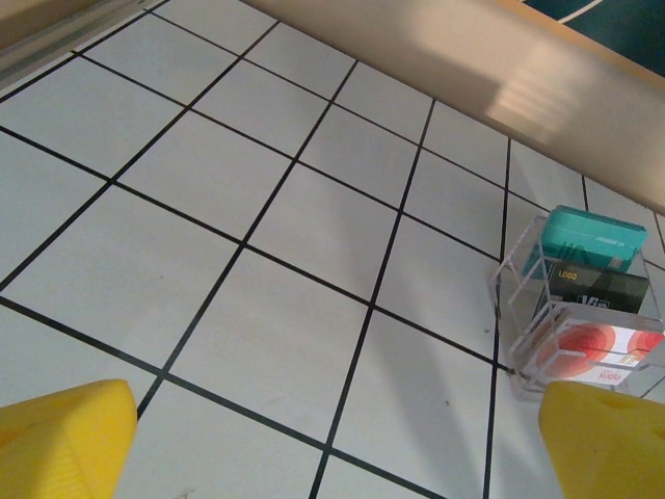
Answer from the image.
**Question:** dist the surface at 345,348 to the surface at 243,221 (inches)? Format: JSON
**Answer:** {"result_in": 4.5}

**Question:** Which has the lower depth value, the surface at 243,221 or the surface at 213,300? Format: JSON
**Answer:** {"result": "surface at 213,300"}

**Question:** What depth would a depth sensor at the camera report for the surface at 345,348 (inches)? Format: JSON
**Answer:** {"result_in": 10.4}

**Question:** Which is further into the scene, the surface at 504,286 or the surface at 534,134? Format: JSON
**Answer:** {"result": "surface at 534,134"}

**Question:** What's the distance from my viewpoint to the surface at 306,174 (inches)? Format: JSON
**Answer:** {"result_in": 13.5}

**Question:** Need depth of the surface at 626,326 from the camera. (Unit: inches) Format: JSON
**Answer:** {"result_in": 10.8}

